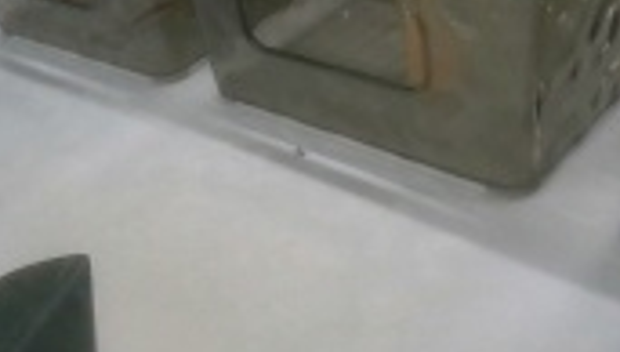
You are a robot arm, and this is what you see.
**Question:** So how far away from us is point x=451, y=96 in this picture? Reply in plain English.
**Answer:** In camera coordinates, point x=451, y=96 has a depth of 0.250 m.

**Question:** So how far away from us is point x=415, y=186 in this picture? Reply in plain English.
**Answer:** In camera coordinates, point x=415, y=186 has a depth of 0.272 m.

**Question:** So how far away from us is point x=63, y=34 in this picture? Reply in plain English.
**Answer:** In camera coordinates, point x=63, y=34 has a depth of 0.395 m.

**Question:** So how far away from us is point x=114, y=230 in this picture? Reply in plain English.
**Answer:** In camera coordinates, point x=114, y=230 has a depth of 0.282 m.

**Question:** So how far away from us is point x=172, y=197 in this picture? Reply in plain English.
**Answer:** In camera coordinates, point x=172, y=197 has a depth of 0.293 m.

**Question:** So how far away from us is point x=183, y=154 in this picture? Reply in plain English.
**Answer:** In camera coordinates, point x=183, y=154 has a depth of 0.314 m.

